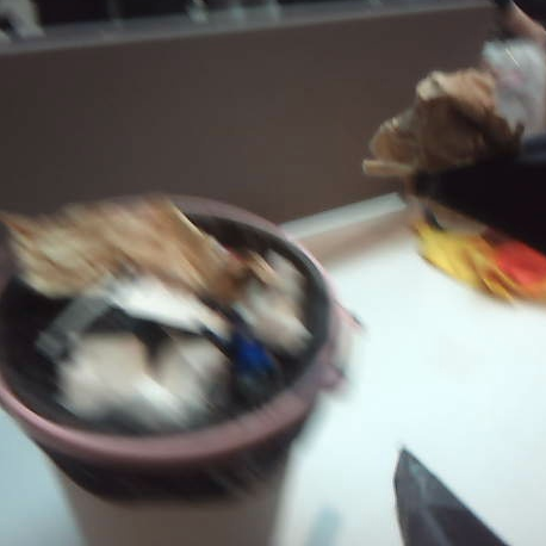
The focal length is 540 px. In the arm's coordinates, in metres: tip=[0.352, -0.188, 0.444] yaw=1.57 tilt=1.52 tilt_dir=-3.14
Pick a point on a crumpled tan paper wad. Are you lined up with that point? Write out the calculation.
Crumpled tan paper wad: at (447, 116)
Going straight down, the gripper lands: below the picture
Offset right in the picture ~ 0.086 m
Offset up in the picture ~ 0.144 m
Picture right, in the arm's axes = (cos(yaw), sin(yaw)) = (cos(1.57), sin(1.57)) = (0.001, 1.000)
Picture up, in the arm's axes = (-sin(yaw), cos(yaw)) = (-1.000, 0.001)
Move = offset right * picture right + offset up * picture up = 0.086 * (0.001, 1.000) + 0.144 * (-1.000, 0.001) = (-0.144, 0.086) m
Target = tip + move = (0.352, -0.188) + (-0.144, 0.086) = (0.208, -0.102) m
Length of the move = sqrt((-0.144)**2 + 0.086**2) = 0.168 m
Lined up (within 0.02 m)? 0.168 >= 0.02, so no
